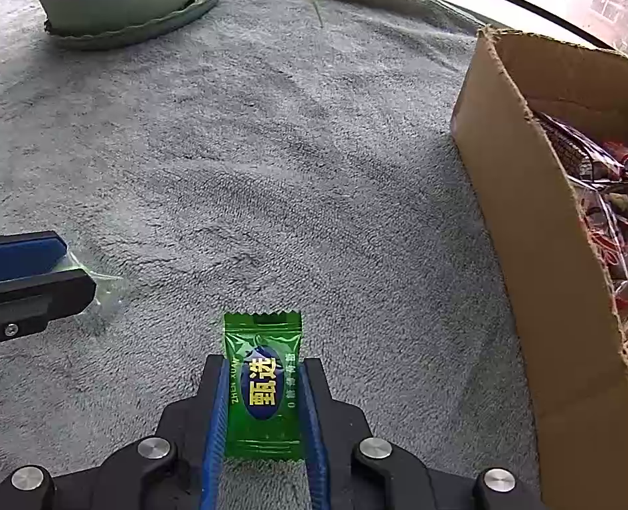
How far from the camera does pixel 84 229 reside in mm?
162

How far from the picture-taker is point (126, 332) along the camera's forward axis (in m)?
0.140

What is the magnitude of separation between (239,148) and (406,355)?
11.9 cm

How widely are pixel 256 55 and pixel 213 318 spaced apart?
0.168m

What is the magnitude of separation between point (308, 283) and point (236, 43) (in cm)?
17.5

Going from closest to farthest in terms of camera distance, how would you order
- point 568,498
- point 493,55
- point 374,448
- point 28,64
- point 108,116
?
point 374,448 < point 568,498 < point 493,55 < point 108,116 < point 28,64

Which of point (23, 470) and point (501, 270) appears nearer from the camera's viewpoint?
point (23, 470)

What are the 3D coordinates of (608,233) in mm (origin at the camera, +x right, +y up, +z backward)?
(113, 9, -127)

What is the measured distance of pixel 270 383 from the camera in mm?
116

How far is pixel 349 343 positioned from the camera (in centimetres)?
14.4

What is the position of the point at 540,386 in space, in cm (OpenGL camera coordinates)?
(8.3, -4.6, -12.8)

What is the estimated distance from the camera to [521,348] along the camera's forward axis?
145 mm

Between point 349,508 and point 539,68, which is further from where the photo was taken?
point 539,68

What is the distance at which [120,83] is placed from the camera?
21.5 cm

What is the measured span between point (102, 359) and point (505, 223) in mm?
164

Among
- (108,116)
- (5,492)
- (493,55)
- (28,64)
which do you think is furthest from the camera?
(28,64)

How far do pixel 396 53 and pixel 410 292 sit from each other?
16.6cm

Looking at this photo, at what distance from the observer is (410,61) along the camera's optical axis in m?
0.236

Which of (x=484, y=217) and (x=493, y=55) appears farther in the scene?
(x=484, y=217)

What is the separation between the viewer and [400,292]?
0.156m

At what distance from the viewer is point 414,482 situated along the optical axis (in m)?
0.067

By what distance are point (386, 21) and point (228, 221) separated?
202 mm

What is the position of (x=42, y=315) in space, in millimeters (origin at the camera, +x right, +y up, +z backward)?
(-86, -19, -110)
